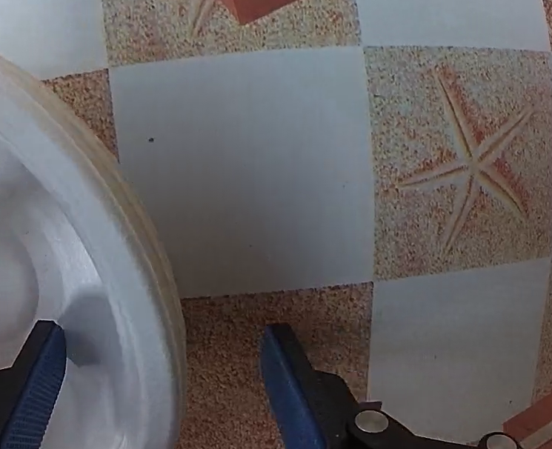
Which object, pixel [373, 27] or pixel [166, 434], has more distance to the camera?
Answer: Pixel [373, 27].
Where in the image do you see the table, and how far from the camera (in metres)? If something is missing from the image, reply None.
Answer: [232, 137], 0.11 m
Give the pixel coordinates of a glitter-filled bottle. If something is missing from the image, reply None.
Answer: None
